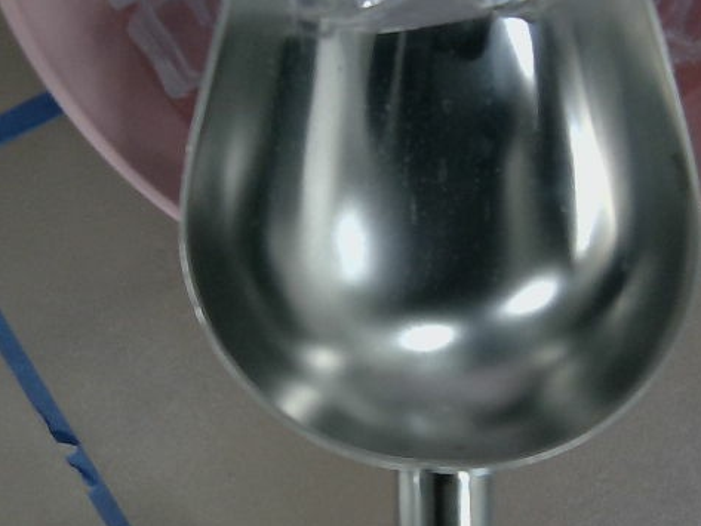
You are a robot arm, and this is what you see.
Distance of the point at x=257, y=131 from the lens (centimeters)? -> Looks like 13.3 cm.
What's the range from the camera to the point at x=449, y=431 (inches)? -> Close to 4.6 in.
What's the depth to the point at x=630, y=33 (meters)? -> Maybe 0.140 m.
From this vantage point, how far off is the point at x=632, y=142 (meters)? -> About 0.134 m.
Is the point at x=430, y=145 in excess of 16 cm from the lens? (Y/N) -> N
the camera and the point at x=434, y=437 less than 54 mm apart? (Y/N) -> N
